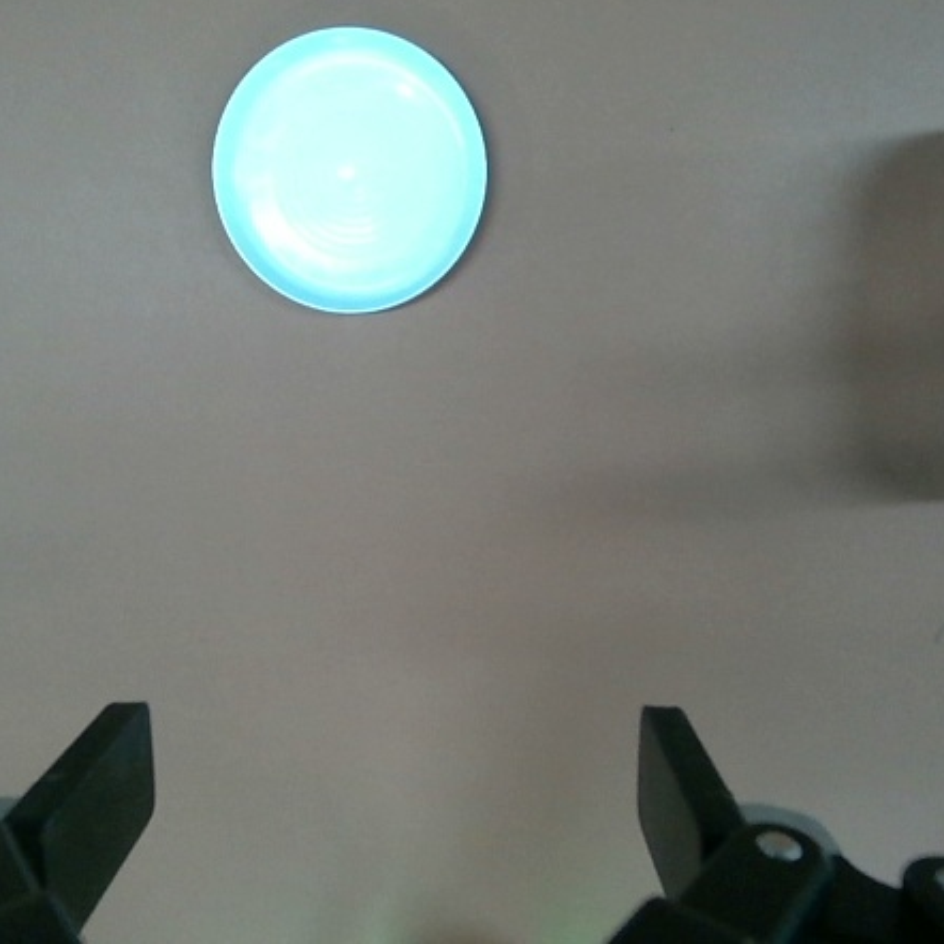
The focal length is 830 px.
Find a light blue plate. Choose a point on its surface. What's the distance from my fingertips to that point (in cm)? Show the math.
Where the fingertips would meet: pixel (394, 753), depth ≈ 16.4 cm
Light blue plate: pixel (347, 152), depth ≈ 56.6 cm
Forward = object depth - fingertip depth = 56.6 - 16.4 = 40.2 cm
Right of the fingertips ≈ -5.8 cm
Down from the fingertips ≈ -25.9 cm
Total distance = √(forward² + right² + down²) = √(40.2² + (-5.8)² + (-25.9)²) = 48.2 cm
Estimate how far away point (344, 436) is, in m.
0.61
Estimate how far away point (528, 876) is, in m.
0.67
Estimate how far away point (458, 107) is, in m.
0.55
